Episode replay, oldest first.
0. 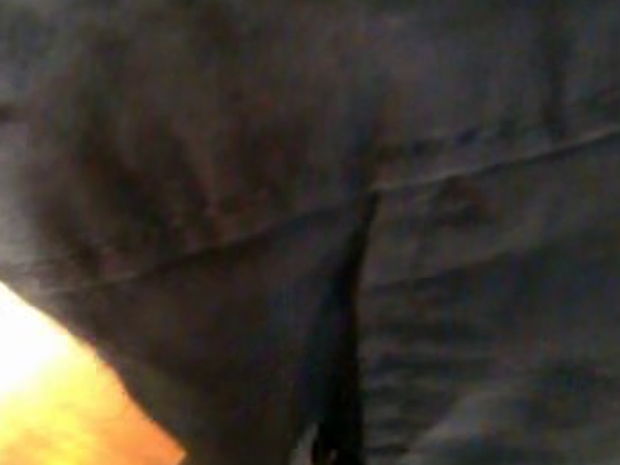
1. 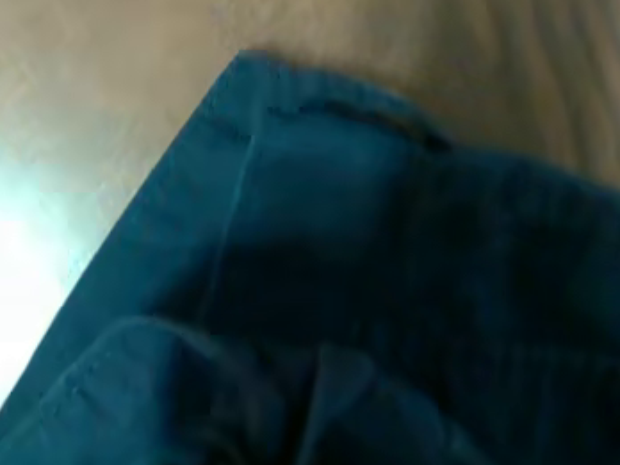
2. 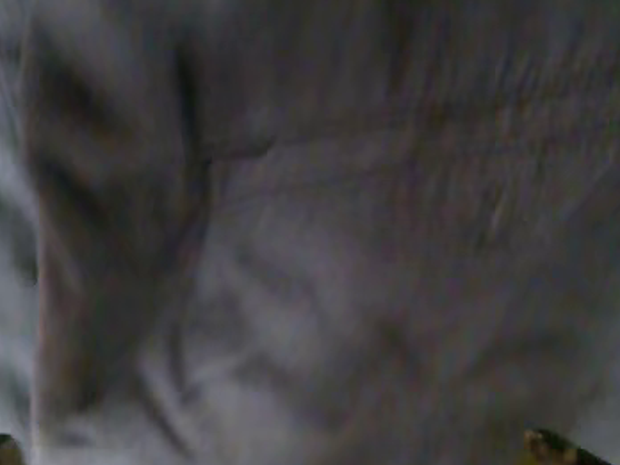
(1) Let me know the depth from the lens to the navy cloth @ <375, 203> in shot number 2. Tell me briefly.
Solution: 0.139 m or so.
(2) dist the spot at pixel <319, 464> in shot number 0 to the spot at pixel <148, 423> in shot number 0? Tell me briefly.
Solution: It comes to 0.037 m.
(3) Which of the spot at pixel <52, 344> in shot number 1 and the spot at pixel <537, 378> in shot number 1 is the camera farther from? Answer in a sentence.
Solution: The spot at pixel <537, 378> in shot number 1 lies farther out.
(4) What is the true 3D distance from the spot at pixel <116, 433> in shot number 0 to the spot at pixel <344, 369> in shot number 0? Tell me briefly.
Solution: It's about 0.044 m.
